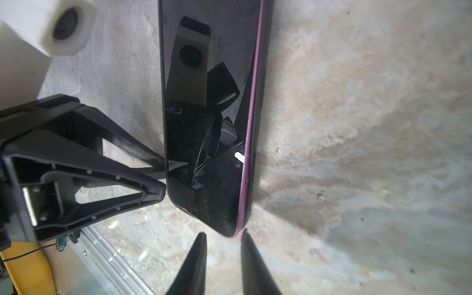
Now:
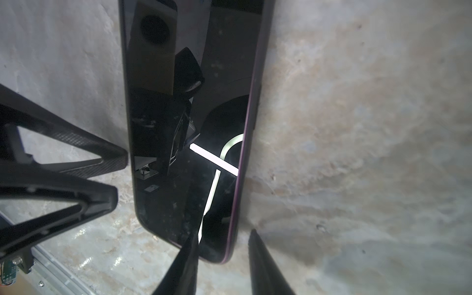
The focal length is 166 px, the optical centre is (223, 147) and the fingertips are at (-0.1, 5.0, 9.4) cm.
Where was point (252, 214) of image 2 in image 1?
[260, 185]
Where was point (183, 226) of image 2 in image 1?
[202, 200]
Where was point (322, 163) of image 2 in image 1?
[320, 135]
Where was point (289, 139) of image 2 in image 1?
[291, 114]
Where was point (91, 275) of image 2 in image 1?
[124, 246]
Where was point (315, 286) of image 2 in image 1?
[318, 255]
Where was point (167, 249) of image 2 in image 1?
[187, 220]
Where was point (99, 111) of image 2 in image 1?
[139, 99]
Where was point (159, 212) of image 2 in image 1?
[184, 188]
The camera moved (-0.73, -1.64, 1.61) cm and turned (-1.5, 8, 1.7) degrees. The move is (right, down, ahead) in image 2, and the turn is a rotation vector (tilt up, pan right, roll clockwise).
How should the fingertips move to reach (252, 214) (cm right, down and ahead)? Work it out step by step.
In image 1: (260, 185)
Lens distortion: small
Without the rotation = (260, 185) rotated by (1.5, -8, -1.7) degrees = (237, 179)
Parallax in y = 179 - 214 = -35 px
Pixels from centre = 179 - 147 = 32 px
Depth = (focal length · move down - pixels from centre · move ahead) / parallax = (166 · (-1.64) - 32 · 1.61) / (-35) = (-272.24 - 51.52) / (-35) = -323.76 / (-35) = 9.3 cm
Right of the camera ≈ 1.6 cm
Down from the camera ≈ 3.5 cm
From the fingertips = (right, down, depth) - fingertips = (1.6, 3.5, 9.3) - (-0.1, 5.0, 9.4) = (1.7, -1.5, -0.1) cm
Between the fingers? maybe
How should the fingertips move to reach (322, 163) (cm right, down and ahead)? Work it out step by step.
In image 1: (320, 135)
Lens distortion: small
Without the rotation = (320, 135) rotated by (1.5, -8, -1.7) degrees = (291, 129)
Parallax in y = 129 - 163 = -34 px
Pixels from centre = 129 - 147 = -18 px
Depth = (focal length · move down - pixels from centre · move ahead) / parallax = (166 · (-1.64) - (-18) · 1.61) / (-34) = (-272.24 - (-28.98)) / (-34) = -243.26 / (-34) = 7.2 cm
Right of the camera = (x - centre x) · depth / focal length = (322 - 223) · 7.2 / 166 = 4.3 cm
Down from the camera = (y - centre y) · depth / focal length = (163 - 147) · 7.2 / 166 = 0.7 cm
From the fingertips = (right, down, depth) - fingertips = (4.3, 0.7, 7.2) - (-0.1, 5.0, 9.4) = (4.4, -4.3, -2.2) cm
Between the fingers? no
